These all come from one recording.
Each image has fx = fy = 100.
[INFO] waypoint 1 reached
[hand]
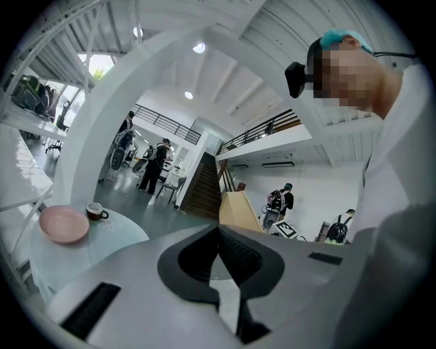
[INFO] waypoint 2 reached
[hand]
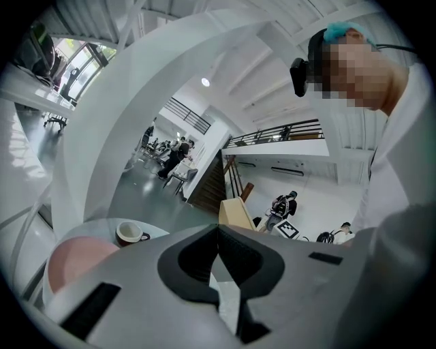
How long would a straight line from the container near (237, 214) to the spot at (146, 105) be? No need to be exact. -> 47 cm
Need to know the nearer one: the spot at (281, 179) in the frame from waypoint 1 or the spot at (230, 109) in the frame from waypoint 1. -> the spot at (281, 179) in the frame from waypoint 1
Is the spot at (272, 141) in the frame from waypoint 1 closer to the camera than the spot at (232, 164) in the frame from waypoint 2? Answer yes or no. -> yes
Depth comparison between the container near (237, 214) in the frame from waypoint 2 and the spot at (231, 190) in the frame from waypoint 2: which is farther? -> the spot at (231, 190) in the frame from waypoint 2
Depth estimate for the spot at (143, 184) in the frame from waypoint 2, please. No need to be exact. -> 187 cm
